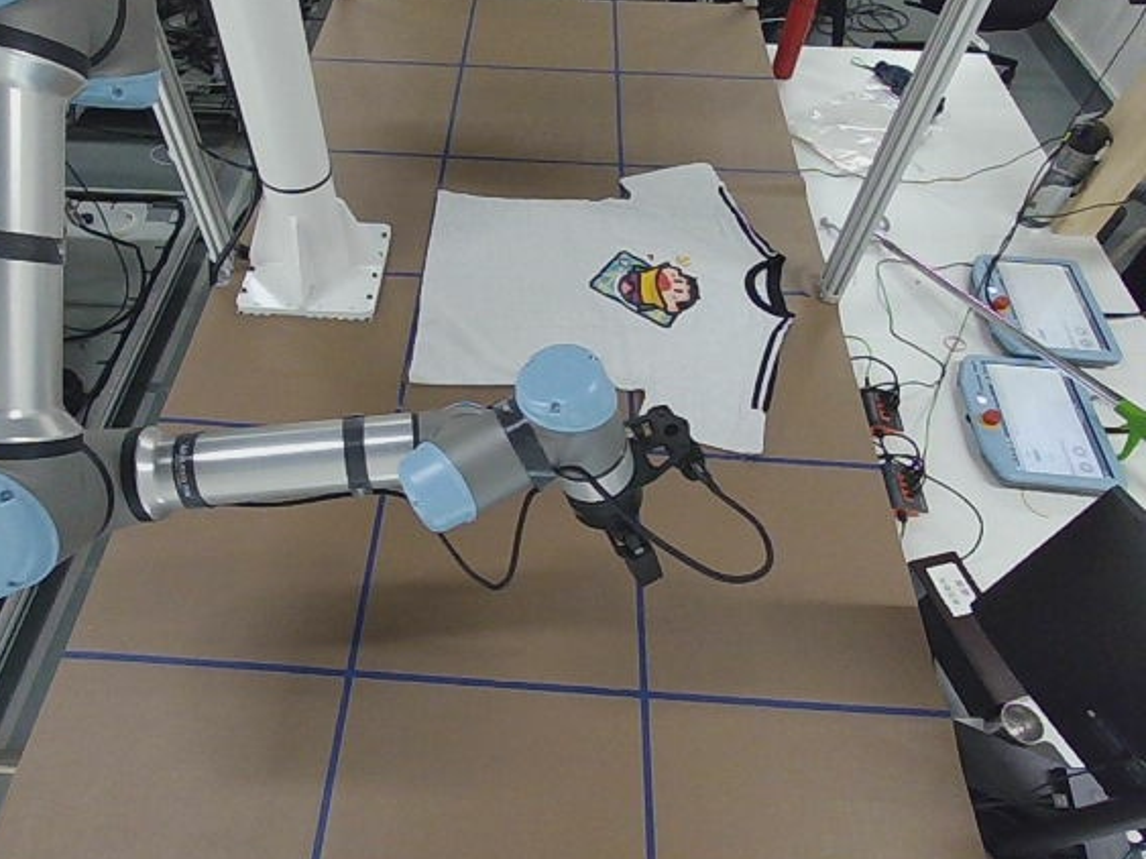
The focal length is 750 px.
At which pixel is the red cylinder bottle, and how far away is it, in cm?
(800, 17), 197.0 cm
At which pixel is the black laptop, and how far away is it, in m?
(1051, 652), 0.903 m
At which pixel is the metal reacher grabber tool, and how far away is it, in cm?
(1008, 324), 148.5 cm
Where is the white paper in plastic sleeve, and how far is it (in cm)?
(849, 119), 197.5 cm
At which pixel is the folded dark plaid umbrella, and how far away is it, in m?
(884, 72), 2.077 m
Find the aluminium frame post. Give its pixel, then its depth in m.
(957, 21), 1.016 m
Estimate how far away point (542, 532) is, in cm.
114.9
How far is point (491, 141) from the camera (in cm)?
176.2
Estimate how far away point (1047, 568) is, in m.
0.886
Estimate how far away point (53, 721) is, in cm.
98.5
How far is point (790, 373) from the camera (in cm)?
134.0
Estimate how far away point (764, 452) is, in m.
1.237
